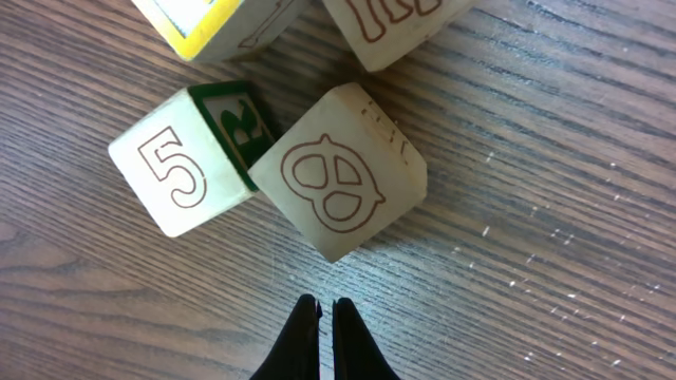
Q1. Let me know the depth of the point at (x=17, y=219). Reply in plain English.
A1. The point at (x=17, y=219) appears at a camera distance of 5.8 inches.

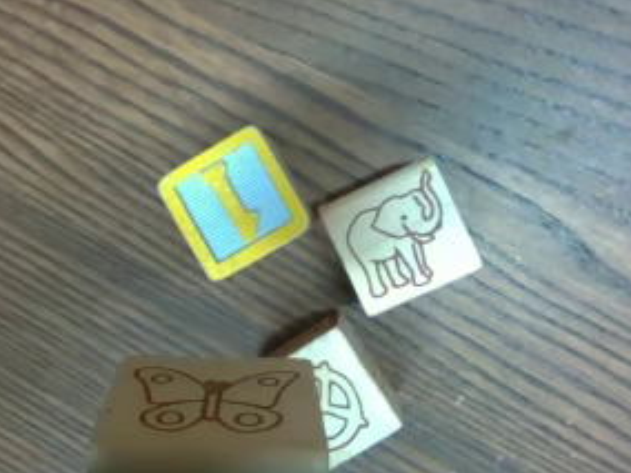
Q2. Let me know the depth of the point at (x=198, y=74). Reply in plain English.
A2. The point at (x=198, y=74) appears at a camera distance of 8.2 inches.

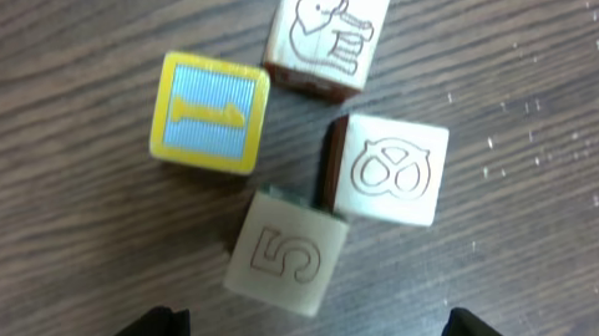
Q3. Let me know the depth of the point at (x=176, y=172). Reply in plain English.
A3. The point at (x=176, y=172) appears at a camera distance of 5.6 inches.

